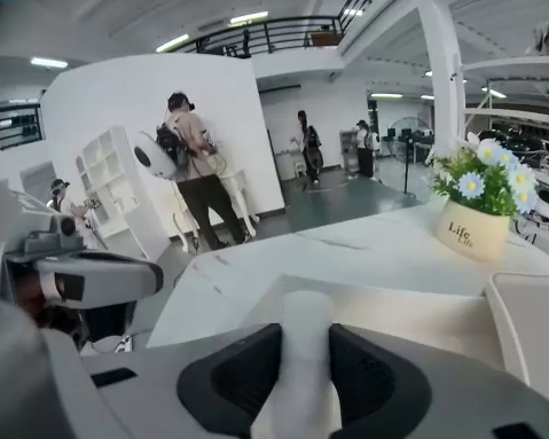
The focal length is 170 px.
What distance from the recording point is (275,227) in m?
2.23

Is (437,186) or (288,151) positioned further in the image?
(288,151)

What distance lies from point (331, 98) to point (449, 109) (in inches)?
147.21

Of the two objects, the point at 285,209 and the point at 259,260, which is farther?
the point at 285,209

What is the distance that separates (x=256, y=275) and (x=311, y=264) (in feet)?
0.31

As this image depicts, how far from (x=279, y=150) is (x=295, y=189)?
1.64m

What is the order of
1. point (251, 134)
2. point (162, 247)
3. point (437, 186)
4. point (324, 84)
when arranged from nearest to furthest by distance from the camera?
point (437, 186) < point (251, 134) < point (162, 247) < point (324, 84)

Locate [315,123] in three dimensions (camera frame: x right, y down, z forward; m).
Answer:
(1.014, -2.605, 4.314)

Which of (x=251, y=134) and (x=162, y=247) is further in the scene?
(x=162, y=247)

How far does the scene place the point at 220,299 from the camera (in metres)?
0.25

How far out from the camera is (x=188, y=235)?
2731 millimetres

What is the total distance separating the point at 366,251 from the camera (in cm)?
25.7

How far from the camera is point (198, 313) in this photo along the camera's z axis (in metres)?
0.24

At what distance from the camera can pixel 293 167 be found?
469.7 centimetres

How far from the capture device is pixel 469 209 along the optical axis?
15.4 centimetres

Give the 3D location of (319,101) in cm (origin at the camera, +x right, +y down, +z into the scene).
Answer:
(104.9, -314.4, 407.8)

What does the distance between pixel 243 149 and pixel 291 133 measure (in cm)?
278.5

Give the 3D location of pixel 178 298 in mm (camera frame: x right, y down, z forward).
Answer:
(-178, 135, 282)

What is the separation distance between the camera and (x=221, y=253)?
38.8cm

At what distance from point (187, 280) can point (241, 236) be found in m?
1.68

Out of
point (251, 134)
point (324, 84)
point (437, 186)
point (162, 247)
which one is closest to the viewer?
point (437, 186)

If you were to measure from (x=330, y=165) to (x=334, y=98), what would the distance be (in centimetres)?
186.2

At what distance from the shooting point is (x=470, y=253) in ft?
0.51
